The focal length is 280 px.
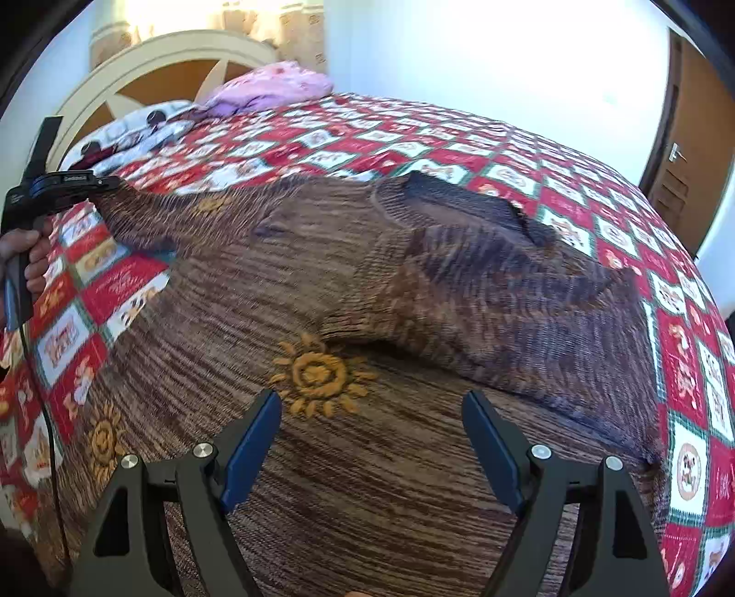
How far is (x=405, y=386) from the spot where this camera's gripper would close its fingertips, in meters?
0.02

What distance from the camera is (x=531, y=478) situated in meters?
0.06

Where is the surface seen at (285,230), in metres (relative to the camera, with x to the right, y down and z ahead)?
(-0.074, -0.074, 0.229)

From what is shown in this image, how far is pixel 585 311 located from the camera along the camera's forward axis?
16.3cm

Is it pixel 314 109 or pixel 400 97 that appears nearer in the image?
pixel 314 109

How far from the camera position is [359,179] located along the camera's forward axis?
0.32 m

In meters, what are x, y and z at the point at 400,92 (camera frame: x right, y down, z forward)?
(0.236, -1.771, 1.714)

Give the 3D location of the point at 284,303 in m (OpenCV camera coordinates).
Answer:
(-0.055, -0.008, 0.175)

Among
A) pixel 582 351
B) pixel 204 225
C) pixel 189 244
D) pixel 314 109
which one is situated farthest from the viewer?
pixel 314 109

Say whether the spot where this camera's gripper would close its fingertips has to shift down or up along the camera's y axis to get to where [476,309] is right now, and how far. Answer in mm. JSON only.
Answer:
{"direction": "up", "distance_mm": 40}

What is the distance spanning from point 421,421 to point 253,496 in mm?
89

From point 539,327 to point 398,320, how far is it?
0.300 ft

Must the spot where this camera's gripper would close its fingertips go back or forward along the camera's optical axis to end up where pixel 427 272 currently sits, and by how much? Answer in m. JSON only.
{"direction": "forward", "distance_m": 0.047}

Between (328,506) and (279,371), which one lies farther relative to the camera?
(279,371)

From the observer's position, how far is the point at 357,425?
0.411 ft

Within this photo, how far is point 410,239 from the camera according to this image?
0.20m

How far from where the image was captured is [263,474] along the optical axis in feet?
0.36

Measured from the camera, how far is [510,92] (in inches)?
52.83

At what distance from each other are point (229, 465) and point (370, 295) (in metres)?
0.12

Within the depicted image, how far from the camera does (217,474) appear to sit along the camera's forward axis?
60mm

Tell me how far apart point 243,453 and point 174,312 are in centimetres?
15.0

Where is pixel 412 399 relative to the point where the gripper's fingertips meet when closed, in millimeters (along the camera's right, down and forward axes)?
(20, 5, 5)

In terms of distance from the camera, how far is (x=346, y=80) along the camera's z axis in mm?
1790

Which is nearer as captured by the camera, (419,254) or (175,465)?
(175,465)

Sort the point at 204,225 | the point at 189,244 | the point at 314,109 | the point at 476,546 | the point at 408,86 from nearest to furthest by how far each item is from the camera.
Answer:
the point at 476,546
the point at 189,244
the point at 204,225
the point at 314,109
the point at 408,86

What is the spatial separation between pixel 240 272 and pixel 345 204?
124 mm

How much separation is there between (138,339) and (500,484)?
0.23 meters
